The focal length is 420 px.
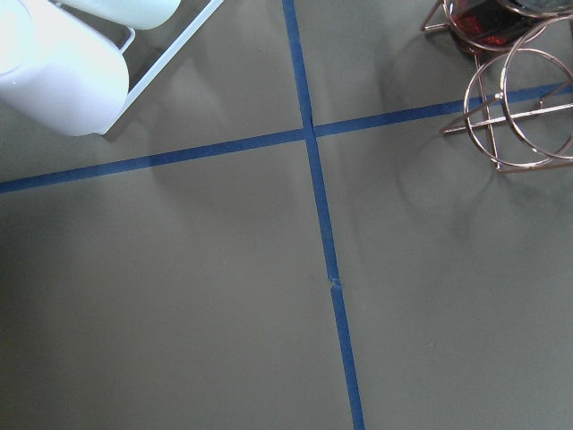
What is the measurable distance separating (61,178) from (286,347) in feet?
0.821

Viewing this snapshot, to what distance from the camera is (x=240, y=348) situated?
0.370 meters

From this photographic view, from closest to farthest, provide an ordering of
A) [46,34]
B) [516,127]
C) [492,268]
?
[46,34], [516,127], [492,268]

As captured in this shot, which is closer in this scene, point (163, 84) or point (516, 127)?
point (516, 127)

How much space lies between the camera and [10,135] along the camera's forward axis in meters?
0.372

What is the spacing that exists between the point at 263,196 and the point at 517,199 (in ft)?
0.720

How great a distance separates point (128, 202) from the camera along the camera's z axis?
14.57 inches

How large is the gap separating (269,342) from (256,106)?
0.208m

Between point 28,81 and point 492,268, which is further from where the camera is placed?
point 492,268

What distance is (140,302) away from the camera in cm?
37.2

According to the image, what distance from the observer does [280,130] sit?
364 mm

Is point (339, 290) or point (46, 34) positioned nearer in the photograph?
point (46, 34)

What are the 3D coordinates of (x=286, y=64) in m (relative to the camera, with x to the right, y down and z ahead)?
(0.000, -0.132, 0.362)

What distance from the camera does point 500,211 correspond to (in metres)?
0.359

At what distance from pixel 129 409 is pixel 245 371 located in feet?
0.367

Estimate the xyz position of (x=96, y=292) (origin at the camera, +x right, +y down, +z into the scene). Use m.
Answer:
(-0.171, 0.067, 0.373)

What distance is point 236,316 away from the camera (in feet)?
1.213

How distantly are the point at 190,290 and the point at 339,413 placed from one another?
17.1cm

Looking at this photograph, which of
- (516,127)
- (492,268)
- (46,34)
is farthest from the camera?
(492,268)

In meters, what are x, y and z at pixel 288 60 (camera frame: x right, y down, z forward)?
(0.002, -0.136, 0.362)

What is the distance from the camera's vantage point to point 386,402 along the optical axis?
36.7 cm

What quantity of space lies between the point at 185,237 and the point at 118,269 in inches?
2.63

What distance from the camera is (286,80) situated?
0.362 metres
